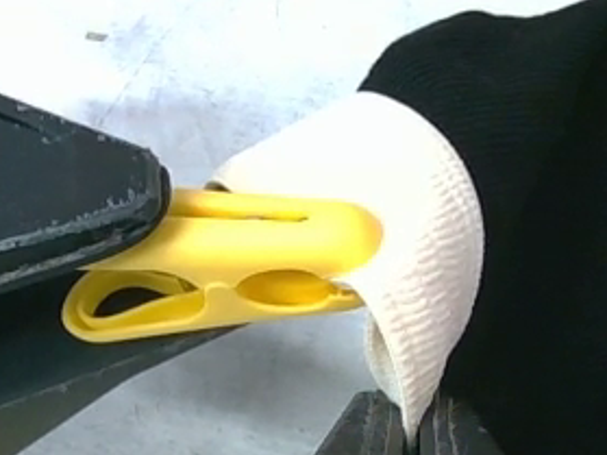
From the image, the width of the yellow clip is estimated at 0.8 in.
